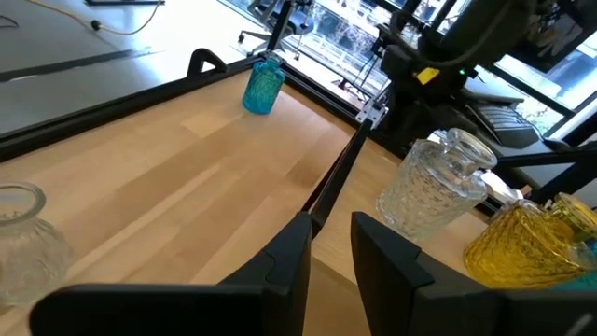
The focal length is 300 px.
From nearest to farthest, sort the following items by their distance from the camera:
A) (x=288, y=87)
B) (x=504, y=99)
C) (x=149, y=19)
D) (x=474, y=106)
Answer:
1. (x=288, y=87)
2. (x=474, y=106)
3. (x=504, y=99)
4. (x=149, y=19)

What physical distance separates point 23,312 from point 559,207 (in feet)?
1.472

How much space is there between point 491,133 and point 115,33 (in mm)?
2385

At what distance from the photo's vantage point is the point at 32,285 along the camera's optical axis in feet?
0.752

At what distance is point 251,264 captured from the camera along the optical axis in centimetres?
6.6

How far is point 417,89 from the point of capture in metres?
0.636

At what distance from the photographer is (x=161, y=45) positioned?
225.1 cm

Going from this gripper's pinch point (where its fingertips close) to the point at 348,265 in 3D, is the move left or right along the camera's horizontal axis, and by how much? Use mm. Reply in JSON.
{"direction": "right", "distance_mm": 26}

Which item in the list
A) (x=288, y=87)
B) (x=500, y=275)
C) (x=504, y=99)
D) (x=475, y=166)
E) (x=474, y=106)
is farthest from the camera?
(x=504, y=99)

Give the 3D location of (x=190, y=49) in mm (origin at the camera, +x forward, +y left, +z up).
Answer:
(2397, 882, 966)

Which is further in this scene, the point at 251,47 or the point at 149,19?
the point at 251,47

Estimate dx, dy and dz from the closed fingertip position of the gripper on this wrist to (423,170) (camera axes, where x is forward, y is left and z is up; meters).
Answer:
(0.135, -0.089, 0.020)

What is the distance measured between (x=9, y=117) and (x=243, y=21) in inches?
94.58

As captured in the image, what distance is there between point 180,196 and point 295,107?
378 mm

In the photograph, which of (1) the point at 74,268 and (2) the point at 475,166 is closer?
(2) the point at 475,166

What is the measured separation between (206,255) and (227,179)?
12.9 centimetres

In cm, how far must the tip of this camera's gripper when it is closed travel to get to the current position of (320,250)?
12.8

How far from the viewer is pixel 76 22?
6.524 ft

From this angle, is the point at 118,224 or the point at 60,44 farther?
the point at 60,44

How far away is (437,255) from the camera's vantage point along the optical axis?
0.939 ft

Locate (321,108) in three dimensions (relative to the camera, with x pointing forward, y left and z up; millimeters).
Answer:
(742, -49, 153)

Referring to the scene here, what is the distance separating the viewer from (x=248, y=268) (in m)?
0.065

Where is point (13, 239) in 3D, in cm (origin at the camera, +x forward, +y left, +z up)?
(20.8, 20.0, -4.8)

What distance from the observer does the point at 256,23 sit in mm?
3137

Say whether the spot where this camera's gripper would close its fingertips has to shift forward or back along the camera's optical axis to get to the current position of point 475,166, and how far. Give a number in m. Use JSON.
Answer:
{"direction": "forward", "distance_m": 0.123}

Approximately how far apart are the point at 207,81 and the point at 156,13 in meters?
2.523

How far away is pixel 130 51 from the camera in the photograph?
2022mm
